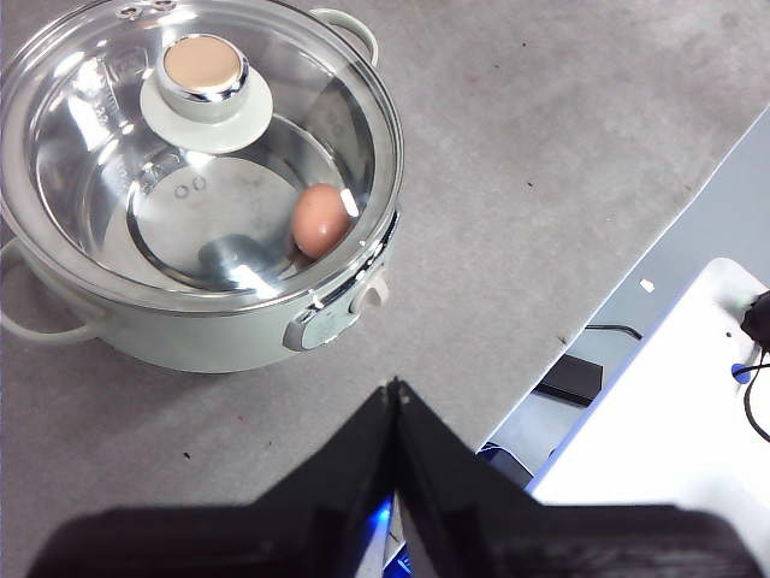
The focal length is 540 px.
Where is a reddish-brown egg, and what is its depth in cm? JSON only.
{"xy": [319, 219], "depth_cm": 38.4}
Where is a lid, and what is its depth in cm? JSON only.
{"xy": [144, 205], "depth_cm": 41.8}
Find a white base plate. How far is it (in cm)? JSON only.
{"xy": [674, 410], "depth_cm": 48.3}
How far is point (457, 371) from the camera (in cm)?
45.9
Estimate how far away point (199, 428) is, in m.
0.40
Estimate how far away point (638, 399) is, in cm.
48.1
